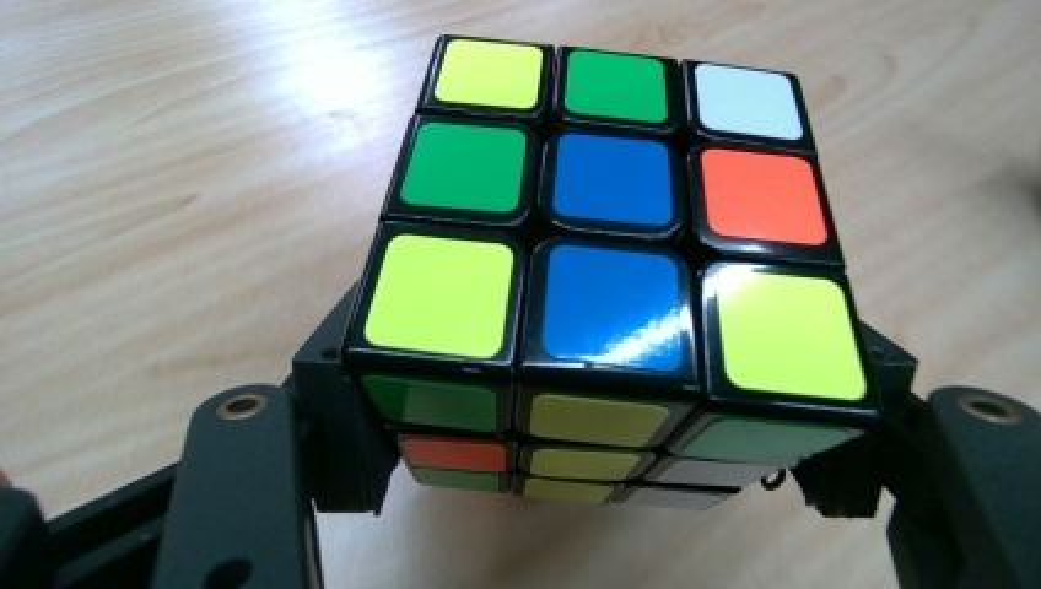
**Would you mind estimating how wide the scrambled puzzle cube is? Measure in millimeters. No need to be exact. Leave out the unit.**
61

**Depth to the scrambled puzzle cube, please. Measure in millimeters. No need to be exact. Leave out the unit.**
62

